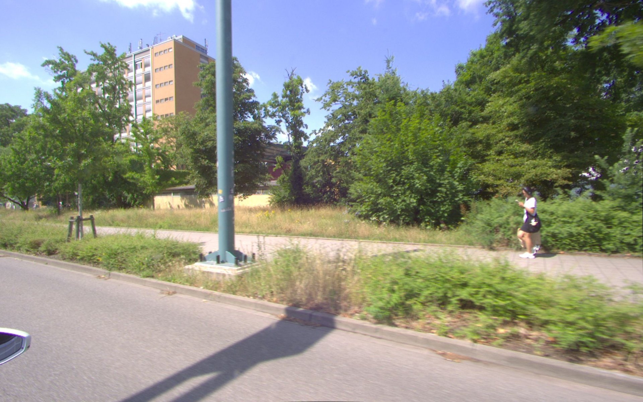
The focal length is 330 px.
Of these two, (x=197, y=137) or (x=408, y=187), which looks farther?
(x=197, y=137)

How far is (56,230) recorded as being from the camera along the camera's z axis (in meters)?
11.1

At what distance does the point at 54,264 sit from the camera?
901 cm

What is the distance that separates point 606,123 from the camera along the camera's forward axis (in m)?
17.2

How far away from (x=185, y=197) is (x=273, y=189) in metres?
14.3

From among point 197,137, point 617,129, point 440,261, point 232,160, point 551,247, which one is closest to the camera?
point 440,261

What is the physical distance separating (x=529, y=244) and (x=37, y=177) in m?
37.5

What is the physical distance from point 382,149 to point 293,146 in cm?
1441

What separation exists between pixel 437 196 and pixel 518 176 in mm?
6186

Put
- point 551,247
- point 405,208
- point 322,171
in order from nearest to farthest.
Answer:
point 551,247
point 405,208
point 322,171

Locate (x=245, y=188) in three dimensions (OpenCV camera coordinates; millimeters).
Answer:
(-5265, -1237, 22715)

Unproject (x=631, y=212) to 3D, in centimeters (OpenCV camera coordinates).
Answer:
(762, 14, 810)

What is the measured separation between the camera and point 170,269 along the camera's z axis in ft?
22.9

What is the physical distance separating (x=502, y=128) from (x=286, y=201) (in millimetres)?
18396

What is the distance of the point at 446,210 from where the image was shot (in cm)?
1270

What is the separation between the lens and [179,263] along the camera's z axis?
21.9 ft

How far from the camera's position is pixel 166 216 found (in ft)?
65.0

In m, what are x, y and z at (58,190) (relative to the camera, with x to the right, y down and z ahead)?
(-25.71, -1.61, 32.08)

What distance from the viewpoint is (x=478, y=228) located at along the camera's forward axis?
1017 centimetres

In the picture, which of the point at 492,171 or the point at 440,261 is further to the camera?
the point at 492,171

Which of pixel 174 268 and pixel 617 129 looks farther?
pixel 617 129

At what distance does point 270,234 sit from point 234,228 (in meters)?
6.80

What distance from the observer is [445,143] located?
16.4 meters
